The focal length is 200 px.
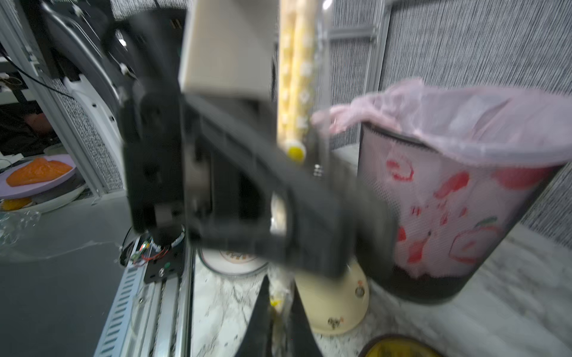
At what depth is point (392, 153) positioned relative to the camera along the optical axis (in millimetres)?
248

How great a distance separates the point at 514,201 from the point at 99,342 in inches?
23.47

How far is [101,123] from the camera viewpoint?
13.40 inches

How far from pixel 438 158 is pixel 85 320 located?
57.7 cm

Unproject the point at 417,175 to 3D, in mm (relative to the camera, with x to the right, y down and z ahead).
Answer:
(165, 2, 236)

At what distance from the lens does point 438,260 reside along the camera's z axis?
10.99 inches

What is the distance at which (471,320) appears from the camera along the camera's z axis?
30.8 cm

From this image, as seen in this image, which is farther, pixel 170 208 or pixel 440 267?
pixel 440 267

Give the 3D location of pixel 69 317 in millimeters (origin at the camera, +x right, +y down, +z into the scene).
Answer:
(-366, 236, 350)

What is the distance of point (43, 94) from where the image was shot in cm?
53.3

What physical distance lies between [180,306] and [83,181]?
0.58 m

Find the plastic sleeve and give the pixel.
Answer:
[294,92]

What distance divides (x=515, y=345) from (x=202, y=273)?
506mm

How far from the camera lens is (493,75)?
0.48 meters

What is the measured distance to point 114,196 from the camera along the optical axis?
2.139ft

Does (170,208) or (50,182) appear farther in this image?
(50,182)

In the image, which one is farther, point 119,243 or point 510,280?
point 119,243

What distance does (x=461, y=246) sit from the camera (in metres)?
0.26
